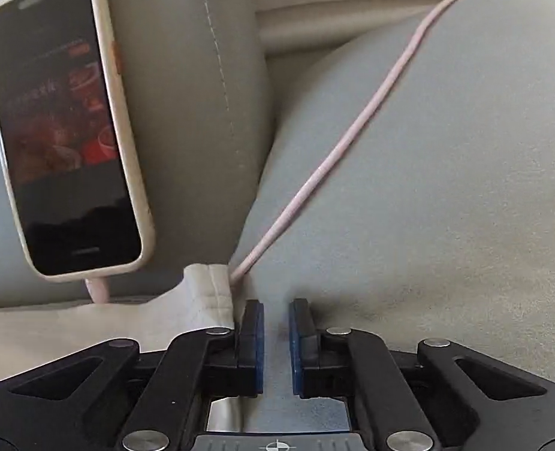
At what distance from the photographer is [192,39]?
0.21 m

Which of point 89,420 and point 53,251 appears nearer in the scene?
point 89,420

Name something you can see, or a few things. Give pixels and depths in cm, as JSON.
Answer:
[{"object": "phone", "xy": [66, 121], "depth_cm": 20.5}]

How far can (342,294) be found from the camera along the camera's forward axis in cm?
14.3

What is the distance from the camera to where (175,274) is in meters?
0.23

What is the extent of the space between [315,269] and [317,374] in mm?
66

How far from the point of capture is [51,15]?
0.19 m

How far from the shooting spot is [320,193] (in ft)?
0.61

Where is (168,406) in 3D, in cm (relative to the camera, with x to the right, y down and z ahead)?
(-1.8, 3.0, 6.7)

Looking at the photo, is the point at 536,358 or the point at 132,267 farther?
the point at 132,267

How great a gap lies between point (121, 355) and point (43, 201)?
0.549ft

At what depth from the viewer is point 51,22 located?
193 millimetres

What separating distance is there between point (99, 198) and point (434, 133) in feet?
0.53

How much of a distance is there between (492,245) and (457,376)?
0.07 m

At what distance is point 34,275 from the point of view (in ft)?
0.80

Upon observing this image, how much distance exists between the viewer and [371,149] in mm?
185

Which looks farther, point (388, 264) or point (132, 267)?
point (132, 267)

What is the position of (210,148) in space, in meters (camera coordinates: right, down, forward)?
(-0.036, -0.041, 0.232)
